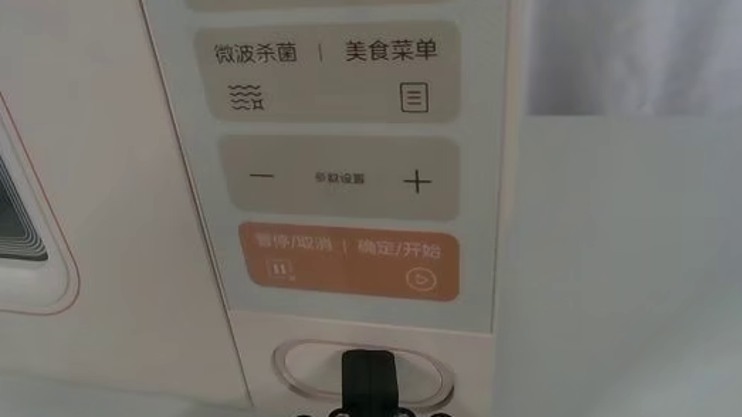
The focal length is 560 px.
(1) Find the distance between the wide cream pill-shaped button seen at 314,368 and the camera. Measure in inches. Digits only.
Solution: 7.0
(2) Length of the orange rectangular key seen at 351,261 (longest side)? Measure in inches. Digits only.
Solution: 2.3
